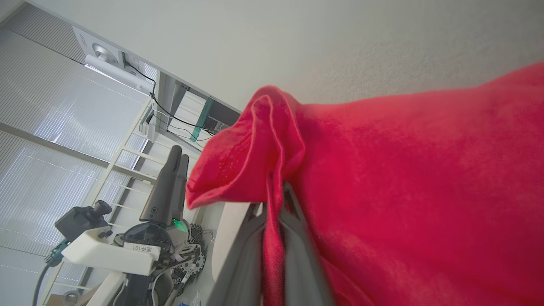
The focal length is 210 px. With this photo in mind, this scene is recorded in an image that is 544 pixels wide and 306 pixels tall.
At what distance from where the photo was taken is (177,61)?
0.807 m

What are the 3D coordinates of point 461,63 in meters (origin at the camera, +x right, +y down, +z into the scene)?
(0.153, -0.072, 0.162)

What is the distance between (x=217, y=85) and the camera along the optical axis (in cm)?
86.9

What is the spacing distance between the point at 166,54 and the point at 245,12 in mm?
350

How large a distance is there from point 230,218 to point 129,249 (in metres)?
0.303

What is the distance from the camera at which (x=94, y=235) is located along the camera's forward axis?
0.608ft

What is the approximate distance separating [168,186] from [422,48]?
0.293 m

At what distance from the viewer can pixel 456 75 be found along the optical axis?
16.0 centimetres

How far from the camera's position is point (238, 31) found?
68.4 centimetres

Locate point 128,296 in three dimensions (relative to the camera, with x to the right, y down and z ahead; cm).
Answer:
(-13.3, 13.5, 19.2)

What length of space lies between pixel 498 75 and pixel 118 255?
313 mm

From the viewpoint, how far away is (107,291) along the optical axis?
19.2cm

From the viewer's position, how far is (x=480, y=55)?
15.1cm

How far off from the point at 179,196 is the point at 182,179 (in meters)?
0.017

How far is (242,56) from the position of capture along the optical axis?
747 millimetres

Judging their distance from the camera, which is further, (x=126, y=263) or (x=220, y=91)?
(x=220, y=91)

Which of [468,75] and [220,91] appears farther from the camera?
[220,91]

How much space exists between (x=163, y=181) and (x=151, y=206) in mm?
26

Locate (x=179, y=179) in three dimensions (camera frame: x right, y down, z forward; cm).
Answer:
(-9.3, 2.8, 21.6)

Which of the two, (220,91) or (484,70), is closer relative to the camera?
(484,70)

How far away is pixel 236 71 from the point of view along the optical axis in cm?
79.9
